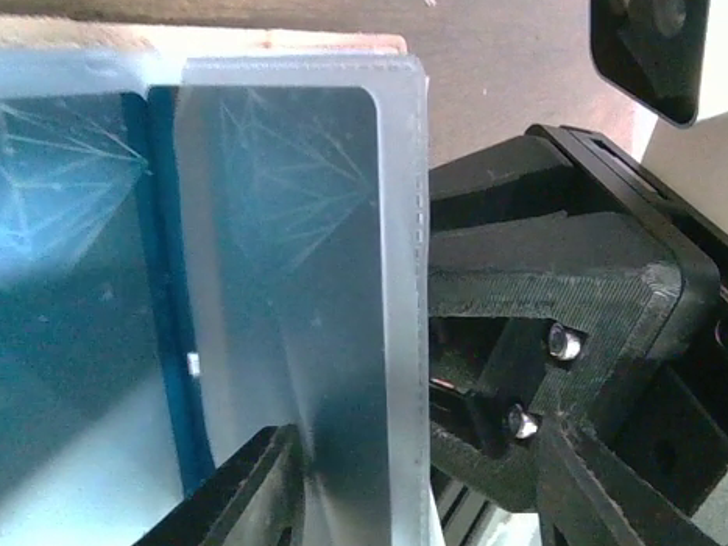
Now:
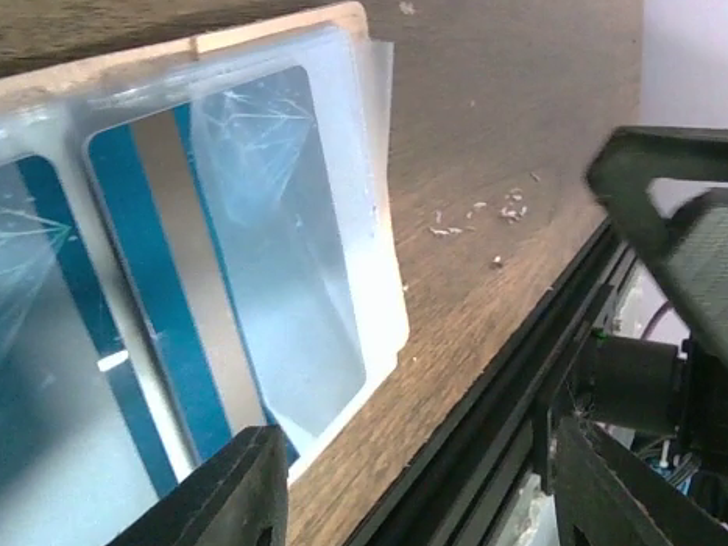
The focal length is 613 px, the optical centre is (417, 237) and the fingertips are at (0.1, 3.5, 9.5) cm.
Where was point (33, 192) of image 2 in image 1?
[126, 123]
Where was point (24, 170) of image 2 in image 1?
[124, 102]
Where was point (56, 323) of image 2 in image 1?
[123, 245]
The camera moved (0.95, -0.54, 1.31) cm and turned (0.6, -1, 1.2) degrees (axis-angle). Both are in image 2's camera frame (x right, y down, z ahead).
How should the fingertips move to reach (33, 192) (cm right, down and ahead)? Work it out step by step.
In image 1: (126, 123)
Lens distortion: small
Corrected for the turn = (126, 123) rotated by (-0.6, 1, -1.2) degrees = (137, 136)
Shift in x = 137 - 33 = 104 px
Pixels from centre = 137 - 417 = -280 px
Depth = (focal length × move right - pixels from centre × move ahead) / shift = (613 × 0.95 - (-280) × 1.31) / 104 = (582.35 - (-366.8)) / 104 = 949.15 / 104 = 9.1 cm
Right of the camera = (x - centre x) × depth / focal length = (33 - 417) × 9.1 / 613 = -5.7 cm
Down from the camera = (y - centre y) × depth / focal length = (192 - 237) × 9.1 / 613 = -0.7 cm
Offset = (right, down, depth) - fingertips = (-5.7, -0.7, 9.1) - (0.1, 3.5, 9.5) = (-5.8, -4.2, -0.4) cm
Between the fingers? no
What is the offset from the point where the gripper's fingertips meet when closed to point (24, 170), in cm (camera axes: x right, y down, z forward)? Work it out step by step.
In image 1: (124, 102)
Lens distortion: small
Corrected for the turn = (124, 102) rotated by (-0.6, 1, -1.2) degrees = (135, 116)
Shift in x = 135 - 24 = 111 px
Pixels from centre = 135 - 417 = -282 px
Depth = (focal length × move right - pixels from centre × move ahead) / shift = (613 × 0.95 - (-282) × 1.31) / 111 = (582.35 - (-369.42)) / 111 = 951.77 / 111 = 8.6 cm
Right of the camera = (x - centre x) × depth / focal length = (24 - 417) × 8.6 / 613 = -5.5 cm
Down from the camera = (y - centre y) × depth / focal length = (170 - 237) × 8.6 / 613 = -0.9 cm
Offset = (right, down, depth) - fingertips = (-5.5, -0.9, 8.6) - (0.1, 3.5, 9.5) = (-5.6, -4.4, -0.9) cm
Between the fingers? no
